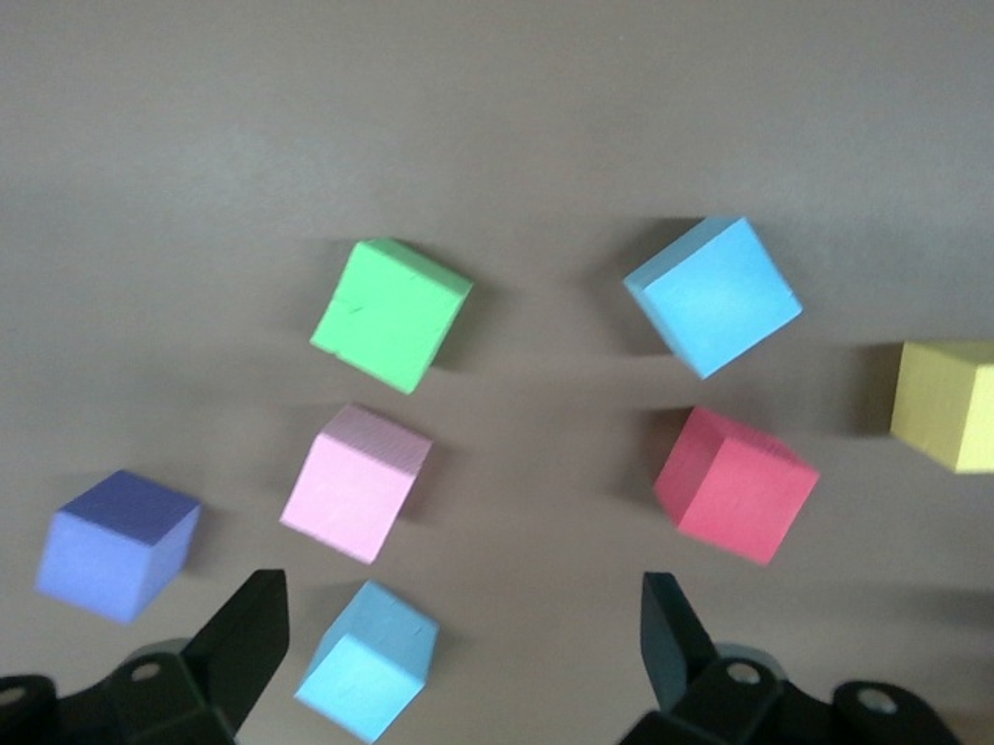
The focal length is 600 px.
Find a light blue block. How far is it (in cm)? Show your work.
Pixel: (370, 663)
Endpoints: (325, 633), (416, 693)
Apparent size = √((416 - 325)² + (693 - 633)²) = 109 px
True size ≈ 7.2 cm
Distance = focal length · true size / apparent size = 600 · 7.2 / 109 = 39.6 cm
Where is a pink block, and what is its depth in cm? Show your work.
Pixel: (733, 488)
Endpoints: (671, 455), (793, 517)
Apparent size = √((793 - 671)² + (517 - 455)²) = 137 px
True size ≈ 7.7 cm
Distance = focal length · true size / apparent size = 600 · 7.7 / 137 = 33.7 cm
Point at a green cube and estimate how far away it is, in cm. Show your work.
Pixel: (395, 303)
Endpoints: (338, 285), (443, 339)
Apparent size = √((443 - 338)² + (339 - 285)²) = 118 px
True size ≈ 6.1 cm
Distance = focal length · true size / apparent size = 600 · 6.1 / 118 = 31.0 cm
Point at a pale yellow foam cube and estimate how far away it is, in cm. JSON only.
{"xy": [943, 404], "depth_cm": 33.7}
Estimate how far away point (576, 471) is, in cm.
40.0
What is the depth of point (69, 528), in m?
0.355
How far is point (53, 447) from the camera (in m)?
0.405
